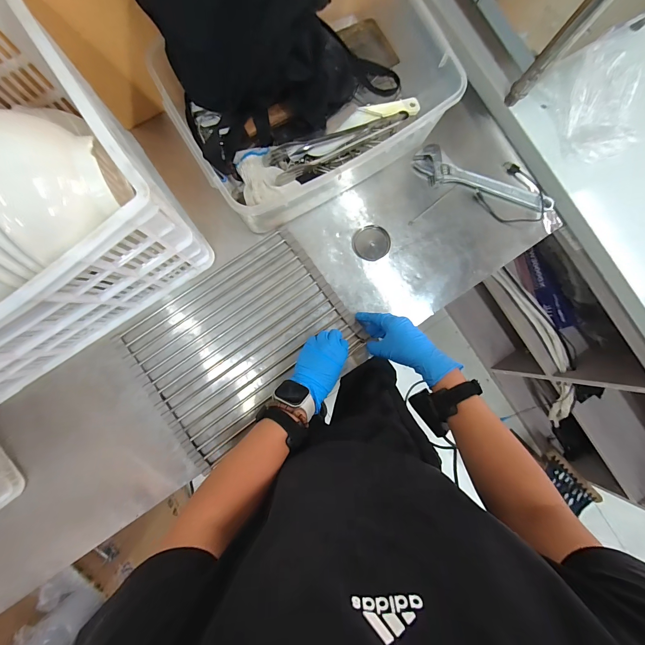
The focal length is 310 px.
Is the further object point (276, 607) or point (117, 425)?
point (117, 425)

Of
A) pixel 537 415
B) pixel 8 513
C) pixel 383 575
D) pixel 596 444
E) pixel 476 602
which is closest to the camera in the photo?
pixel 476 602

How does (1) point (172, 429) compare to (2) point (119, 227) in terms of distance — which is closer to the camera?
(2) point (119, 227)

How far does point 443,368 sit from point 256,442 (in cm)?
26.8

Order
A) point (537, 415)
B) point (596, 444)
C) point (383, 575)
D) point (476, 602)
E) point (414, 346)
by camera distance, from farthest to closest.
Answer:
1. point (537, 415)
2. point (596, 444)
3. point (414, 346)
4. point (383, 575)
5. point (476, 602)

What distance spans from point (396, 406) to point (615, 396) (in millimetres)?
933

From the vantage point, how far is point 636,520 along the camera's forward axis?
1371mm

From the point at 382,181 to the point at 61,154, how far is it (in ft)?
1.633

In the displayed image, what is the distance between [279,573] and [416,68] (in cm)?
75.7

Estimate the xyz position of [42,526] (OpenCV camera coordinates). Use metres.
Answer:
(-0.467, 0.341, 0.521)

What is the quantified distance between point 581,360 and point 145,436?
1.259 m

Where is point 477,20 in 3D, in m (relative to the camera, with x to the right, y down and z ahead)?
(0.307, -0.599, 0.619)

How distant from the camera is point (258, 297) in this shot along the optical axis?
0.570m

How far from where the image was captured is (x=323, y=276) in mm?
588

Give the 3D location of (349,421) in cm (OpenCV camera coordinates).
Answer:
(4.5, 16.5, 52.1)

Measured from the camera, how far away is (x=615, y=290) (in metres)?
0.663

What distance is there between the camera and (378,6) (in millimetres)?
559

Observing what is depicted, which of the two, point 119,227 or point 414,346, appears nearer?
point 119,227

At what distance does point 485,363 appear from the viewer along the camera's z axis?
54.27 inches

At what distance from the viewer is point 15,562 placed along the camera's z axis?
1.712 ft

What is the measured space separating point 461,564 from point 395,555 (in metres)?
0.045

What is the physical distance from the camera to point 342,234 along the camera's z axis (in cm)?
60.2

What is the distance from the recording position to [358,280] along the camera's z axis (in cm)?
60.2
